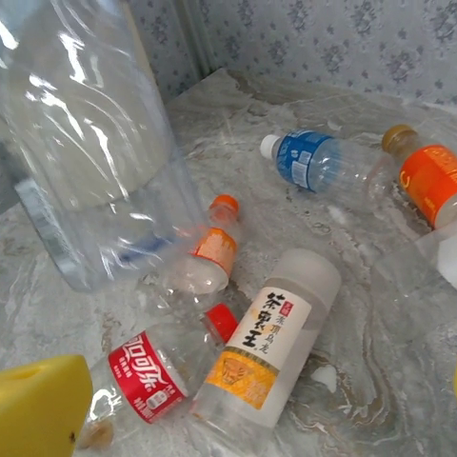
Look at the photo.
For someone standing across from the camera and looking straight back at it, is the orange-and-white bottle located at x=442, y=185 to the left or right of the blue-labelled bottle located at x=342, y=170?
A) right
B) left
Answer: B
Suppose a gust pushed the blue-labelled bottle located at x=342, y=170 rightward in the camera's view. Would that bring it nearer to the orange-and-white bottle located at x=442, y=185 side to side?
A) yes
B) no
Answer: A
